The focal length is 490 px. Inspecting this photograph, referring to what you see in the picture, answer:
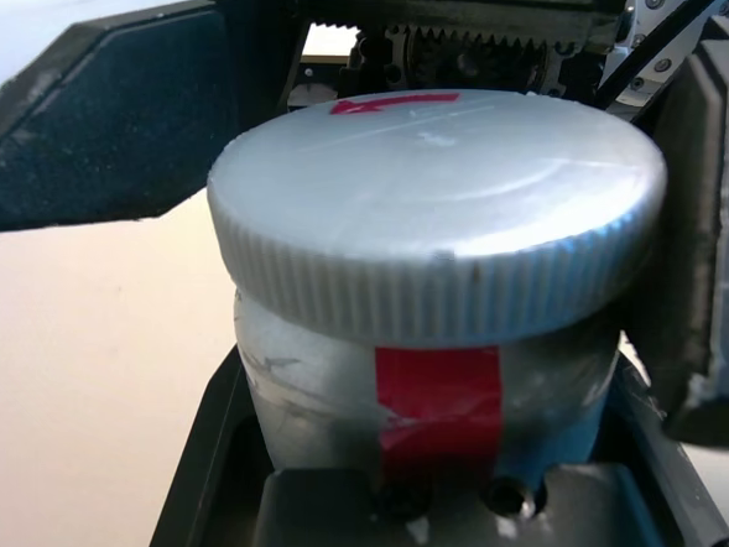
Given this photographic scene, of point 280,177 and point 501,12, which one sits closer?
point 280,177

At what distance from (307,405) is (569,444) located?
1.57 inches

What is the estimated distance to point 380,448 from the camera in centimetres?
6.7

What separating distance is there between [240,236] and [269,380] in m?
0.023

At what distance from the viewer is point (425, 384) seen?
0.064 meters

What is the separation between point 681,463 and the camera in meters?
0.075

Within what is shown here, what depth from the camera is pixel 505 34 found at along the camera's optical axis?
0.124m

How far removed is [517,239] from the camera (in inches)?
2.17

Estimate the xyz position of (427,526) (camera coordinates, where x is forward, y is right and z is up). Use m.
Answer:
(0.056, 0.007, -0.029)

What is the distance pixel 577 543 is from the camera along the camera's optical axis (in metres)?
0.053

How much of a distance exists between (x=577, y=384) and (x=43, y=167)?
3.61 inches

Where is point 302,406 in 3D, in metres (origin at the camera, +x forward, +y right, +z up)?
(0.070, -0.009, -0.019)

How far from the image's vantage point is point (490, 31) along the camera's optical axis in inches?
4.90

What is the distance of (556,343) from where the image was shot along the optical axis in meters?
0.065

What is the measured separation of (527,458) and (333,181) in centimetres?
4.8

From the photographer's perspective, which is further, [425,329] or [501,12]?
[501,12]
